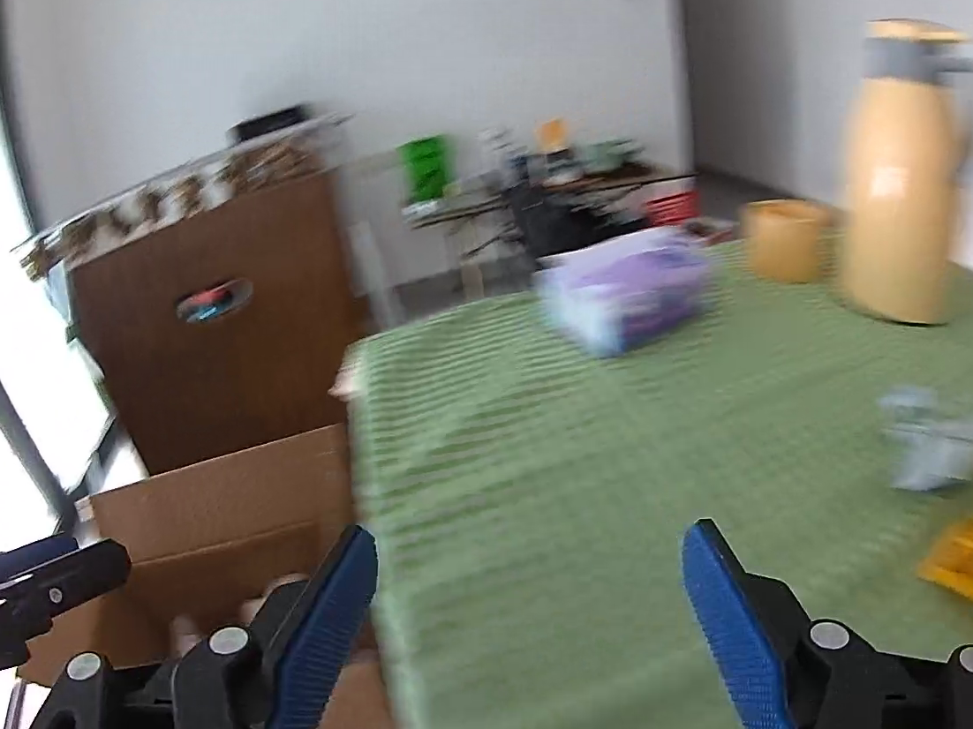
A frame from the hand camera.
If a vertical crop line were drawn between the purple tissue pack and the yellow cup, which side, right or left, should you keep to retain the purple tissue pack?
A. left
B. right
A.
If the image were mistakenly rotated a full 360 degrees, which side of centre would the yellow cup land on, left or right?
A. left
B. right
B.
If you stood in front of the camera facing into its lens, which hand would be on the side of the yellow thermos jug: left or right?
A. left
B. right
A.
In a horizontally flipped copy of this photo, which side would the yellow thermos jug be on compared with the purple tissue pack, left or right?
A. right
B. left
B.
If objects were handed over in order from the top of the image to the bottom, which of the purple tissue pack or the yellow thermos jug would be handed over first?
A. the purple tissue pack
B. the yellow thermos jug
B.
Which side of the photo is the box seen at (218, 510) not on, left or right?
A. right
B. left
A.
